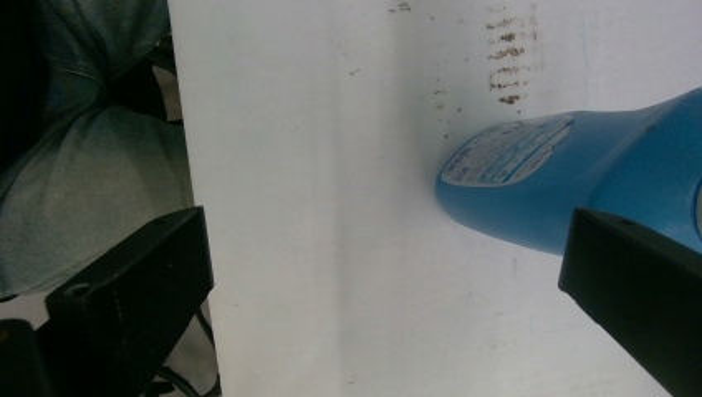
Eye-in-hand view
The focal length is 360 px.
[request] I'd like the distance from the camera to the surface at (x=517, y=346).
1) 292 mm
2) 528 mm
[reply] 1) 292 mm
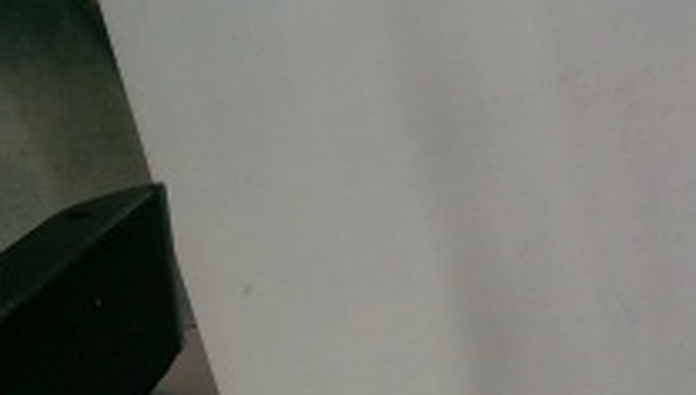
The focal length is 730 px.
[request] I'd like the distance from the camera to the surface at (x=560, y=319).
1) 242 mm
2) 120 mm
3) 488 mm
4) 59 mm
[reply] 1) 242 mm
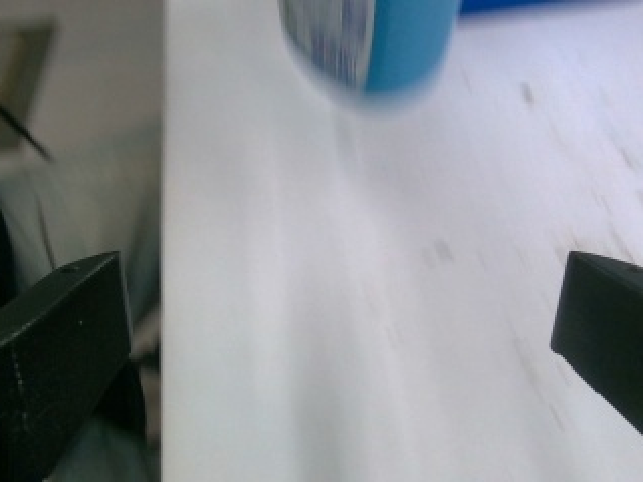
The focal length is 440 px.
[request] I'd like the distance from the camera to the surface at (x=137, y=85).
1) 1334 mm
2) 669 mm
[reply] 1) 1334 mm
